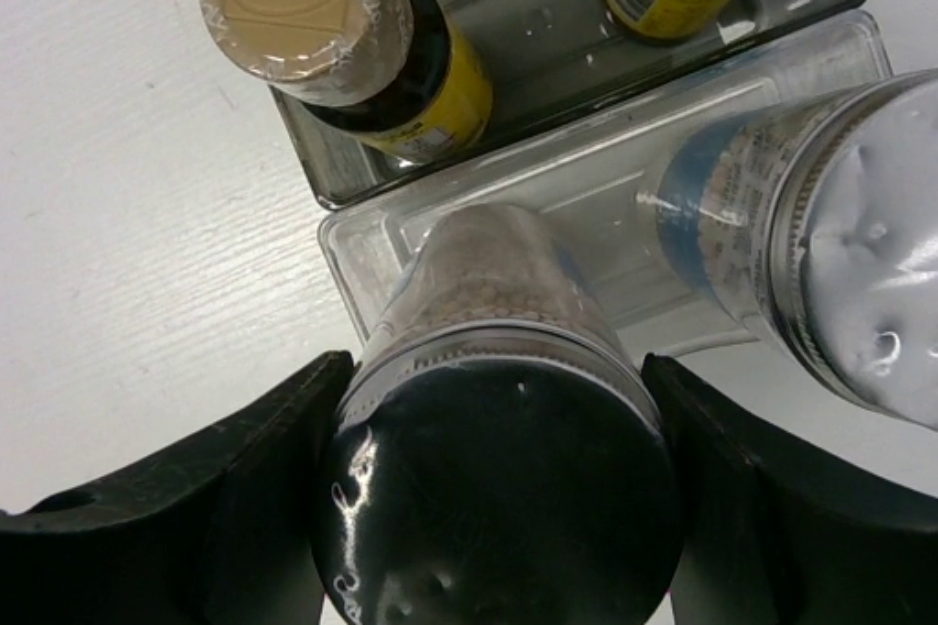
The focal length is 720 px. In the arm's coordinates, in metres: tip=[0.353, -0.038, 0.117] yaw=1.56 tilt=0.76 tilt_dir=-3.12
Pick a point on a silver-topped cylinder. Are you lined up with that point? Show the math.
Silver-topped cylinder: pixel (502, 567)
Where the gripper would land, going straight down: (495, 369)
Gap right in the image ≈ 0.004 m
Gap up in the image ≈ -0.014 m
Image right, in the arm's axes = (cos(yaw), sin(yaw)) = (cos(1.56), sin(1.56)) = (0.011, 1.000)
Image up, in the arm's axes = (-sin(yaw), cos(yaw)) = (-1.000, 0.011)
Move = gap right * image right + gap up * image up = 0.004 * (0.011, 1.000) + (-0.014) * (-1.000, 0.011) = (0.014, 0.004) m
Goal = tip + move = (0.353, -0.038) + (0.014, 0.004) = (0.367, -0.034) m
Length of the move = sqrt(0.014^2 + 0.004^2) = 0.015 m
Lined up (within 0.02 m)? 0.015 < 0.02, so yes
